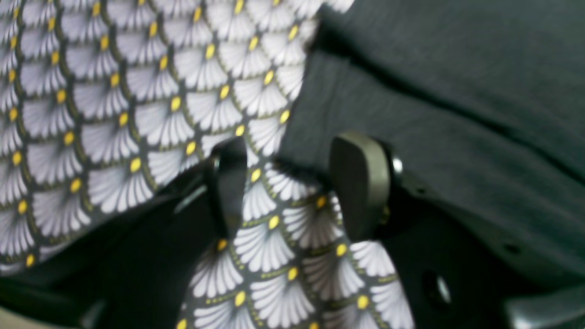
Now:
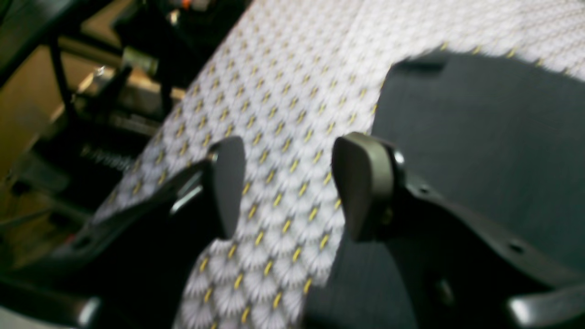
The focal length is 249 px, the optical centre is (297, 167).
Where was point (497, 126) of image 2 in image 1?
[492, 123]
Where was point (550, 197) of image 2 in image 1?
[544, 250]
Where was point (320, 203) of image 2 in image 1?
hidden
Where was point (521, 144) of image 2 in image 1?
[520, 158]
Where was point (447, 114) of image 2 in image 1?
[425, 91]
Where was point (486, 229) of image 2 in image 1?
on the gripper
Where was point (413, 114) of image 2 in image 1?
[373, 84]
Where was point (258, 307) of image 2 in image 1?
out of view
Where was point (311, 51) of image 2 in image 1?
out of view
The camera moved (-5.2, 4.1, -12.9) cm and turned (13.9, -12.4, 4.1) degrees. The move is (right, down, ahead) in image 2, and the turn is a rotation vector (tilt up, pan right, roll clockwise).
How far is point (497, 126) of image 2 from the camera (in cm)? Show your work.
Same point in image 1: (492, 123)
Lens distortion: small
Without the rotation = (492, 123) rotated by (-13.9, 12.4, -4.1) degrees = (589, 162)
Disparity in x = 589 − 497 = 92 px
Pixels from centre = 589 − 297 = 292 px
Depth = (focal length × move right − pixels from centre × move ahead) ÷ disparity = (249 × (-5.2) − 292 × (-12.9)) ÷ 92 = (-1294.8 − (-3766.8)) ÷ 92 = 2472 ÷ 92 = 26.9 cm
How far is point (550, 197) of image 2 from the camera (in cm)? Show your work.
Same point in image 1: (544, 250)
Lens distortion: small
Without the rotation = (544, 250) rotated by (-13.9, 12.4, -4.1) degrees = (748, 339)
Disparity in x = 748 − 550 = 198 px
Pixels from centre = 748 − 297 = 451 px
Depth = (focal length × move right − pixels from centre × move ahead) ÷ disparity = (249 × (-5.2) − 451 × (-12.9)) ÷ 198 = (-1294.8 − (-5817.9)) ÷ 198 = 4523.1 ÷ 198 = 22.8 cm
